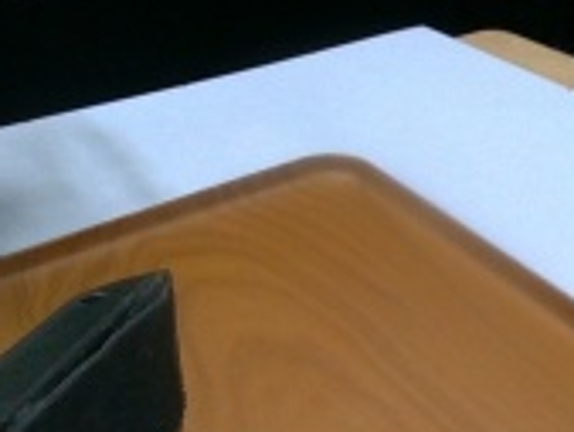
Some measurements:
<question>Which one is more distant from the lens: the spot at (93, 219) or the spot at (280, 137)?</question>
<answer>The spot at (280, 137)</answer>
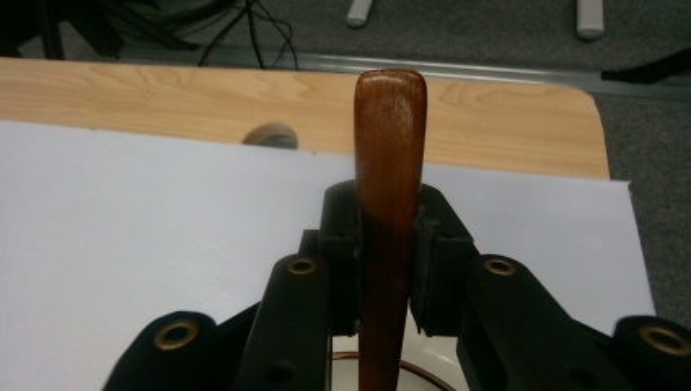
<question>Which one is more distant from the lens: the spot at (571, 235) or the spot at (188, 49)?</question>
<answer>The spot at (188, 49)</answer>
